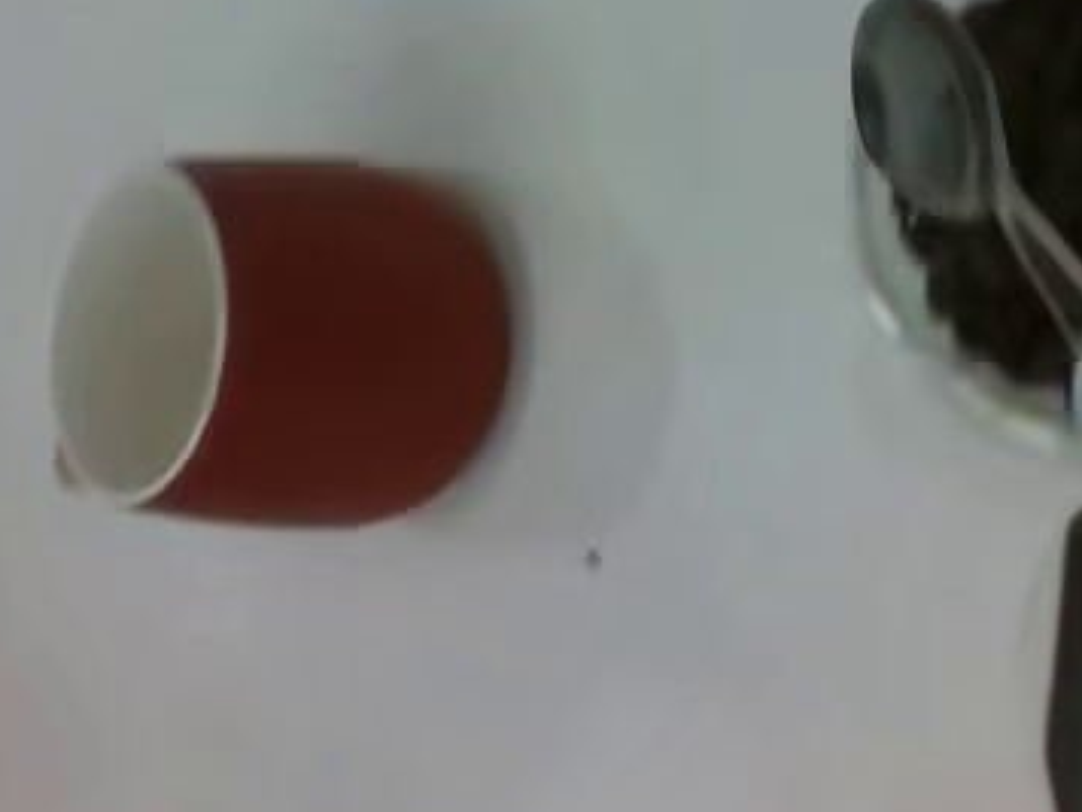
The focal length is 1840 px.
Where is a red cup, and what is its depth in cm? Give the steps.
Position in the image: (281, 345)
Edge pixels: (50, 343), (509, 343)
Size in the image = 509 − 50 = 459 px
Physical size ≈ 11.2 cm
Distance from the camera = focal length × physical size ÷ size in the image = 1840 × 11.2 ÷ 459 = 44.9 cm
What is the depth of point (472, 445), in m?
0.461
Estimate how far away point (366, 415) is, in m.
0.429
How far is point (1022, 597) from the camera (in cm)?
35.5
